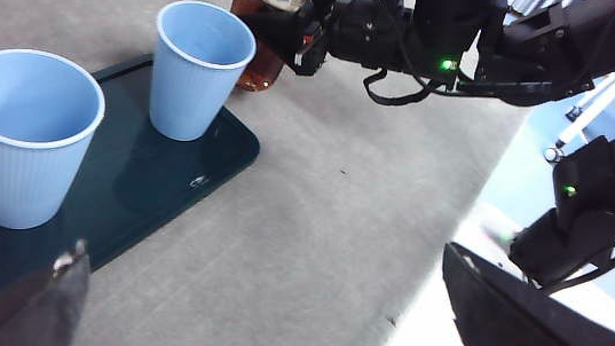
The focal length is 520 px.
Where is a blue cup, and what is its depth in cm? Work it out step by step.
Location: (204, 49)
Endpoints: (196, 138), (209, 3)
Size in the image = √((209 − 196)² + (138 − 3)²) = 136 px
True size ≈ 12.4 cm
Distance = focal length × true size ÷ size in the image = 520 × 12.4 ÷ 136 = 47.4 cm
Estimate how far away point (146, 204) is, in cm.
43.0
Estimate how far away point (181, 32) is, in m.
0.463
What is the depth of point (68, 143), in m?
0.310
